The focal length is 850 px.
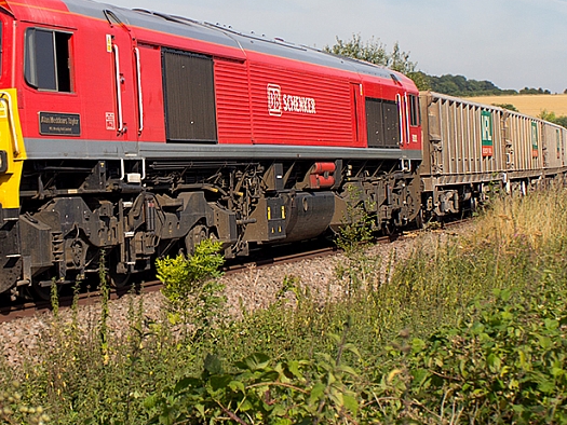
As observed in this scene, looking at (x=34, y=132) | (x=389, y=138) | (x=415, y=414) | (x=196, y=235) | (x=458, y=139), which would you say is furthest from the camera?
(x=458, y=139)

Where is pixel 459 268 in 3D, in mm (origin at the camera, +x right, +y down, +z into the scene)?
(2036, 639, 10249)

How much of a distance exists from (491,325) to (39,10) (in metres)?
6.32

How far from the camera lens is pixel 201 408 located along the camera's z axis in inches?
147

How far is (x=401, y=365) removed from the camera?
4.41 m

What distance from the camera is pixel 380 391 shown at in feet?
13.2

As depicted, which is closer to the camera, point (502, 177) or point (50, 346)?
point (50, 346)

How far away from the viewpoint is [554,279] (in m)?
7.88

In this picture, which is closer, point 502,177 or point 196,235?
point 196,235

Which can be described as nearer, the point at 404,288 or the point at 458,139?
the point at 404,288

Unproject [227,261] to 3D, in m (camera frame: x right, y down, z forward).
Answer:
(-0.93, 0.80, 13.96)

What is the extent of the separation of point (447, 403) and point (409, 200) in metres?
15.9

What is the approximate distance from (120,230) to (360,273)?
304 centimetres

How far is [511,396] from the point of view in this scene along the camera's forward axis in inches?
161

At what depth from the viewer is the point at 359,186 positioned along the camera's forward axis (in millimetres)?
17747

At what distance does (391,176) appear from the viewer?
64.0 feet

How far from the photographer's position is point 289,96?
15.1 metres

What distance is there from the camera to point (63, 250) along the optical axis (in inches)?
373

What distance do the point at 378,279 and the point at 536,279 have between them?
5.88 feet

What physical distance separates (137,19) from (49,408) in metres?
7.22

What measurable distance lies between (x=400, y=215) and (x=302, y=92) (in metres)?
5.14

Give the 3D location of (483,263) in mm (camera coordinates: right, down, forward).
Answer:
(2356, 599, 10473)

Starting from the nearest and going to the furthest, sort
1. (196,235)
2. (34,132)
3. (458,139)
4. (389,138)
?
1. (34,132)
2. (196,235)
3. (389,138)
4. (458,139)
